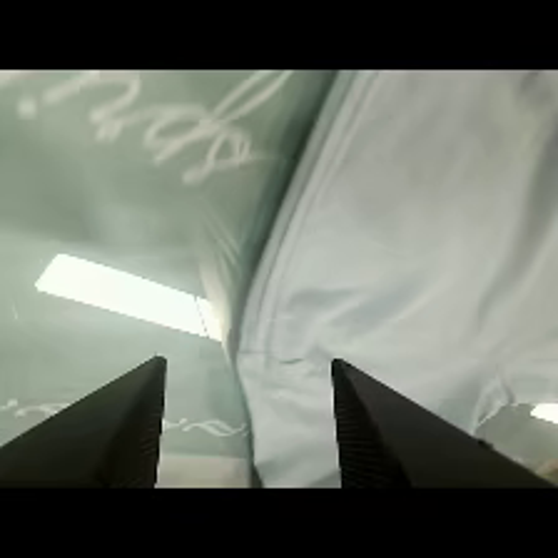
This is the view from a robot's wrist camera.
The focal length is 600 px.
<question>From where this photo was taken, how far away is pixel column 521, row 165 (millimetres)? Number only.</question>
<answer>234</answer>
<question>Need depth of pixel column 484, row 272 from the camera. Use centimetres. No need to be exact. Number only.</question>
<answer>27</answer>
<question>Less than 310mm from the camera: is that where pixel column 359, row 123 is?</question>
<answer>Yes.</answer>
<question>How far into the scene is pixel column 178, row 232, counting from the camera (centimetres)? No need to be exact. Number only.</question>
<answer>18</answer>
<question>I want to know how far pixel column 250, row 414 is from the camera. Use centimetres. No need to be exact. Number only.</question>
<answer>26</answer>
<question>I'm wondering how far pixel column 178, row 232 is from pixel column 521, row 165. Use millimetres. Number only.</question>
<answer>141</answer>
